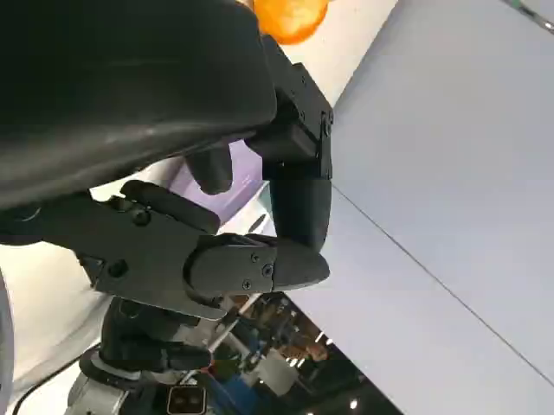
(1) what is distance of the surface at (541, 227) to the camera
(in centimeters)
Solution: Approx. 51.3 centimeters.
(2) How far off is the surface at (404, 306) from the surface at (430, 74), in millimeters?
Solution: Approx. 453 millimeters.
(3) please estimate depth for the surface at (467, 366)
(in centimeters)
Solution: Approx. 66.7 centimeters.
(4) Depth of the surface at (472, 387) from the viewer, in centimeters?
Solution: Approx. 67.8 centimeters.
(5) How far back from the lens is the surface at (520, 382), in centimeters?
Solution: Approx. 61.7 centimeters.
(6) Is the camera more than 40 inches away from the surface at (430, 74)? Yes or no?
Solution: No.
